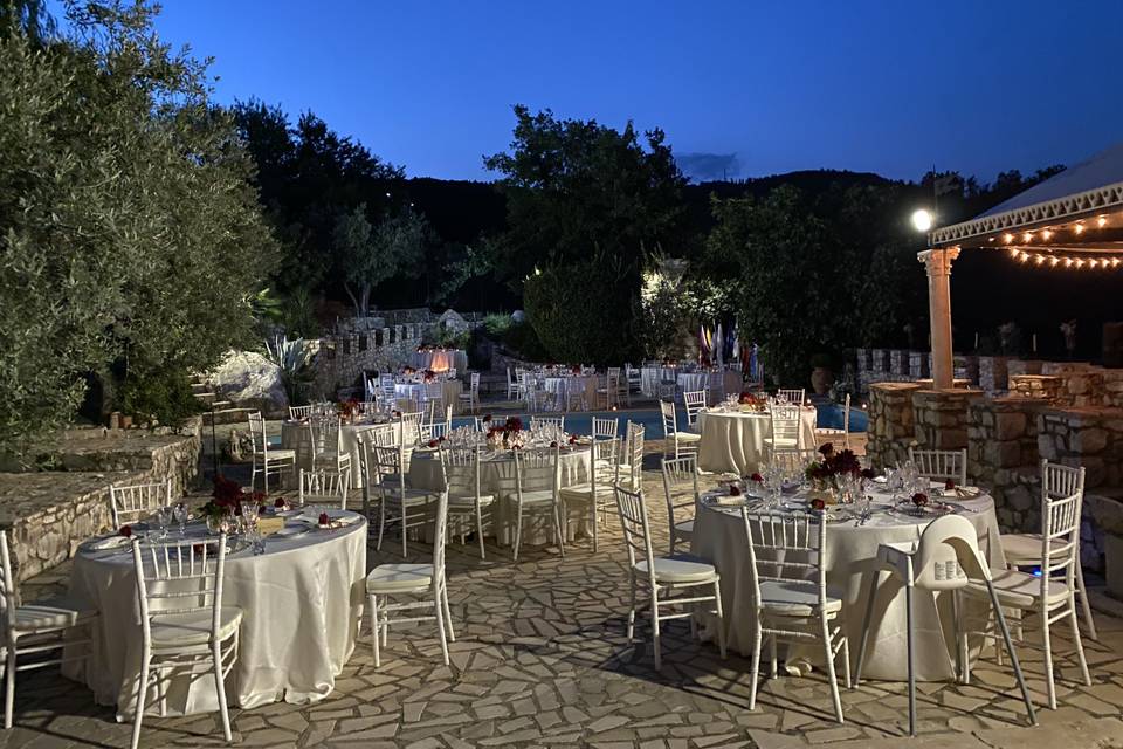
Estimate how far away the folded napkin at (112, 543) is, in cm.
470.3
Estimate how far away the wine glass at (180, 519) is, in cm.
505.5
